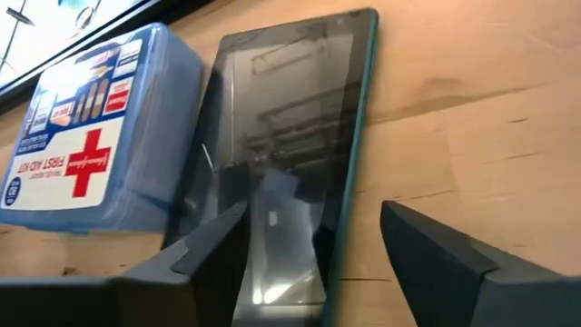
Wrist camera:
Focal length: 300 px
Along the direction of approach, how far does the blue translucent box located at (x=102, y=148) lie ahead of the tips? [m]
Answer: About 0.063 m along the axis.
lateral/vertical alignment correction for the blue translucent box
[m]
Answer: Translate 0.118 m left and 0.006 m up.
